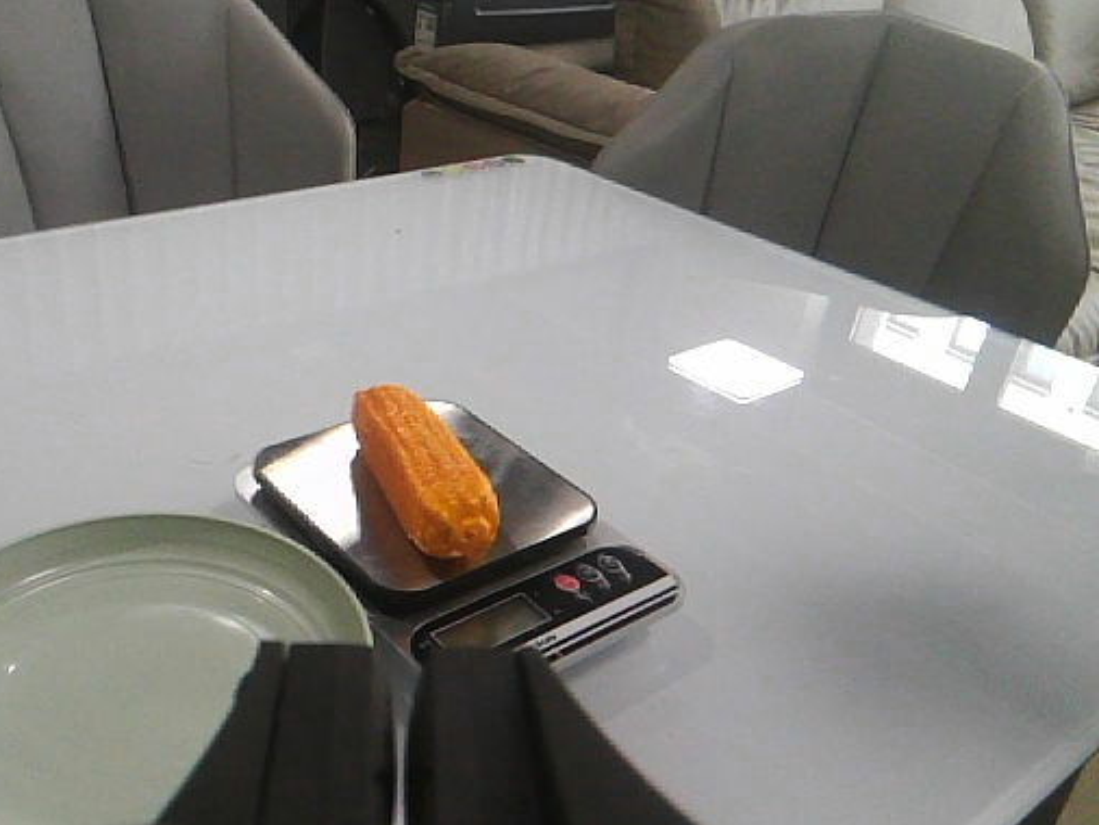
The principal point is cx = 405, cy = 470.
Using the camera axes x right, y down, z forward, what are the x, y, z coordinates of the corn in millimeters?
[15, 11, 472]

